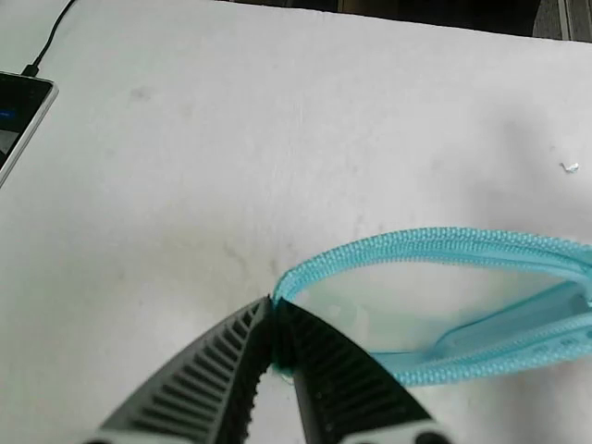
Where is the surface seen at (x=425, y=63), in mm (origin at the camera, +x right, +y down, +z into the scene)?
(116, -128, 353)

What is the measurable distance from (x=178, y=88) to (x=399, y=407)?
0.325m

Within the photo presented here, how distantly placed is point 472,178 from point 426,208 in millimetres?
44

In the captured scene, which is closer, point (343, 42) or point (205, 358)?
point (205, 358)

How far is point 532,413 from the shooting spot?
11.40 inches

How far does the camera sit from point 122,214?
0.334 meters

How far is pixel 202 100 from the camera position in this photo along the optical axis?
0.352m

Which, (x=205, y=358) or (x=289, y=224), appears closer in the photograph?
(x=205, y=358)

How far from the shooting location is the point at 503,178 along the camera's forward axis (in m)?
0.335

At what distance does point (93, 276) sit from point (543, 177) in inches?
14.13

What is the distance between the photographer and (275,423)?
291mm

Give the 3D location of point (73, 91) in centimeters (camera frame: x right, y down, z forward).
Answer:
(-17.6, -10.4, 35.1)

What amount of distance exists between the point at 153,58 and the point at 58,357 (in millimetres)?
248

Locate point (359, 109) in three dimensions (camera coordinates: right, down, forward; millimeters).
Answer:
(61, -88, 348)

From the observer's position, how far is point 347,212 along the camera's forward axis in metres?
0.332

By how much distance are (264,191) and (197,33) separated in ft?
0.498

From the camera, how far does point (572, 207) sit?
330mm

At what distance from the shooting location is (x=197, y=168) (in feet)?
1.124

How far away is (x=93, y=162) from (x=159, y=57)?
0.342 feet

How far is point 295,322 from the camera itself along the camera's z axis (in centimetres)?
12.2

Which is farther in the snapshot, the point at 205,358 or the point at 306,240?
the point at 306,240
